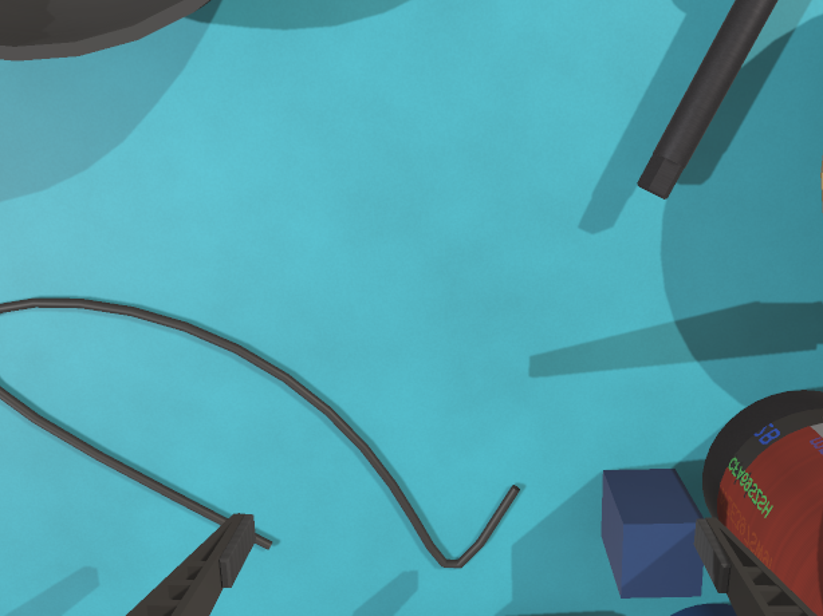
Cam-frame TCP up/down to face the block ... Down.
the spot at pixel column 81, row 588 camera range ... 25 cm.
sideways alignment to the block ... Right 5 cm.
